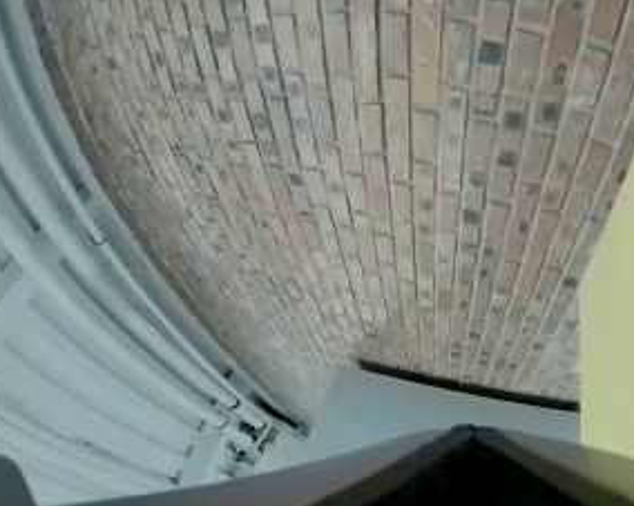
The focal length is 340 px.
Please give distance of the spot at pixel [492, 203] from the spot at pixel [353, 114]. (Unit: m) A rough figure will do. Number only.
0.38
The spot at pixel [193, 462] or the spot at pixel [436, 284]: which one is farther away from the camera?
spot at pixel [193, 462]
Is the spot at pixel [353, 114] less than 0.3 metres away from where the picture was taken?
nope
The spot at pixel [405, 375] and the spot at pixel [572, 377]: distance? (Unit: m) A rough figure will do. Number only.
0.83
